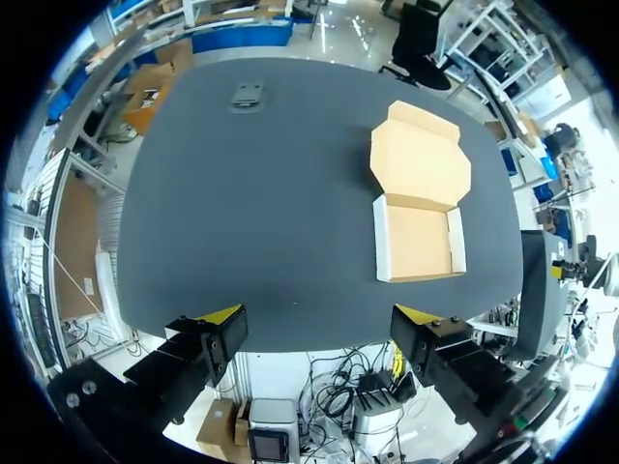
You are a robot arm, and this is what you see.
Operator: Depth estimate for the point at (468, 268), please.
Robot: 39.4 centimeters
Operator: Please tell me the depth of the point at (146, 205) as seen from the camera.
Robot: 28.4 centimeters
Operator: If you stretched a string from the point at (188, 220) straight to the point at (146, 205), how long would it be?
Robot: 11.2 centimeters
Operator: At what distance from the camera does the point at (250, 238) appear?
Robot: 31.6 centimeters
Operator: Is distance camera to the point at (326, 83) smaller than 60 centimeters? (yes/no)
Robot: Yes
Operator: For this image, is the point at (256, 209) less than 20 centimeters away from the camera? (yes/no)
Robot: No
